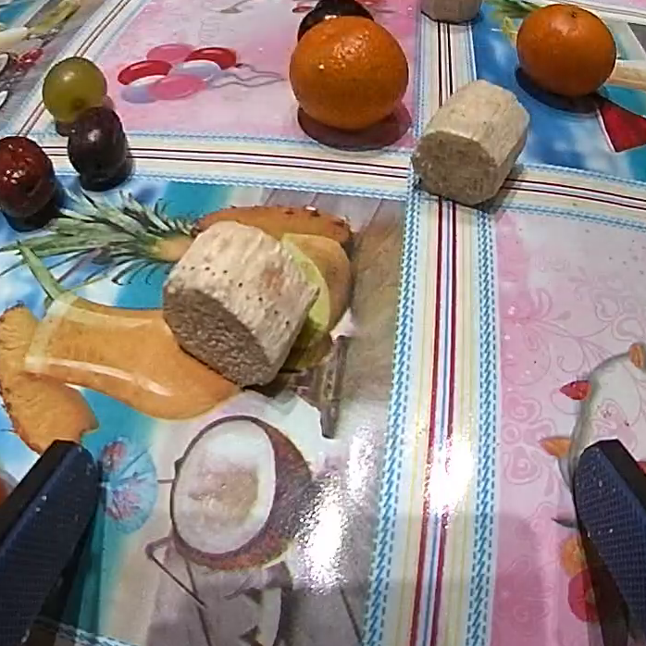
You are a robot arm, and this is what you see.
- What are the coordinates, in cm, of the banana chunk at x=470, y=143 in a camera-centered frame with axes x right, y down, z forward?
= [3.4, -3.6, 13.8]
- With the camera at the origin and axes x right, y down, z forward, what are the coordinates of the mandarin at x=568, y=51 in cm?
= [7.9, -7.9, 16.9]
